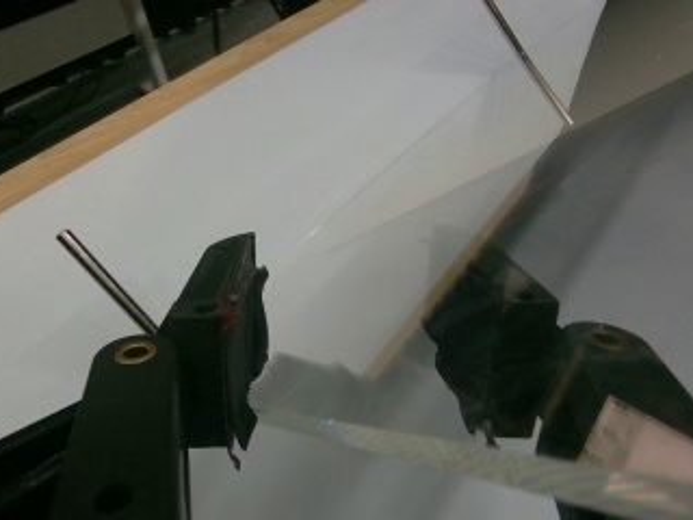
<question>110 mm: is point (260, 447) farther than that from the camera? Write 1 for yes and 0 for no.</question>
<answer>1</answer>
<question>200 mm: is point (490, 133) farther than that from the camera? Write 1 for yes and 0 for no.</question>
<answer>1</answer>
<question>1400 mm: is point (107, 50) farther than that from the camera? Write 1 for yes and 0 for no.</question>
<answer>1</answer>
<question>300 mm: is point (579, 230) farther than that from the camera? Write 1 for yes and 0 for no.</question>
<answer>0</answer>
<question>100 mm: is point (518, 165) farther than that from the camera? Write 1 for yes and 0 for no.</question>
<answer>1</answer>
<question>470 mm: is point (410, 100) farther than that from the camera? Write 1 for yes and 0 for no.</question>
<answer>0</answer>
